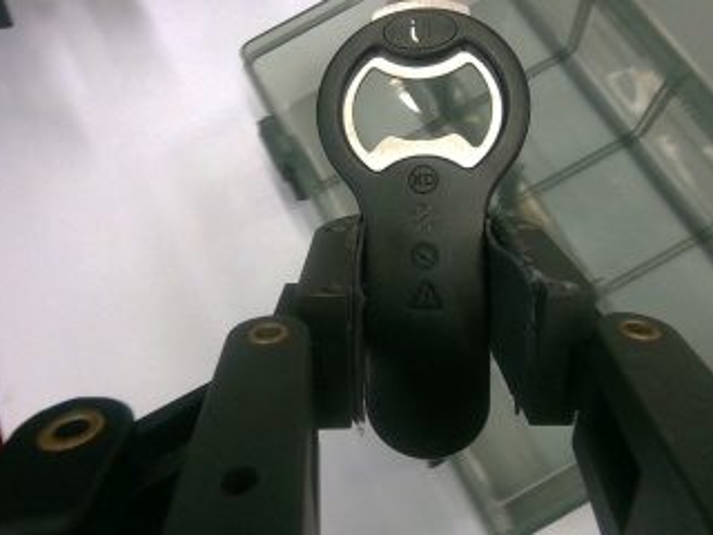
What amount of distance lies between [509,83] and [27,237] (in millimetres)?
245

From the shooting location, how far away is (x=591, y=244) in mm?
185

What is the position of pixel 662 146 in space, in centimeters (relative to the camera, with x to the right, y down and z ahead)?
(12.6, -5.0, 18.9)

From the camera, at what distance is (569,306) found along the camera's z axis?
0.068 meters

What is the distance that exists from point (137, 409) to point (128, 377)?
0.014 meters

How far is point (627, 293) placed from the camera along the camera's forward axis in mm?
178

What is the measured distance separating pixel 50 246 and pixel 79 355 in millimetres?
58

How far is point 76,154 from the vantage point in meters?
0.251

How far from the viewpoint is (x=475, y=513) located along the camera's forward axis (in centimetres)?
17.1

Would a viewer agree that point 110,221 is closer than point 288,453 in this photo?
No

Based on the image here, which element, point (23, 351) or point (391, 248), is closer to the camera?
point (391, 248)

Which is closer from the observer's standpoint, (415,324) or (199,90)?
(415,324)

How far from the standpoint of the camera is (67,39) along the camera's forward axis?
0.901ft

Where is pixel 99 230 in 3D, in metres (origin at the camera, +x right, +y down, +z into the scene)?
(-0.121, -0.017, 0.237)

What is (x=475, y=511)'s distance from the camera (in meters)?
0.172

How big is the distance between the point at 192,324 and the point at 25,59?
18.9cm

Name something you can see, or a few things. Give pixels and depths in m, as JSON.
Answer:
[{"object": "black bottle opener", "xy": [424, 224], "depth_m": 0.088}, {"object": "box", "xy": [698, 224], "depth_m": 0.179}]

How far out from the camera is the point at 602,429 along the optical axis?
0.065 metres
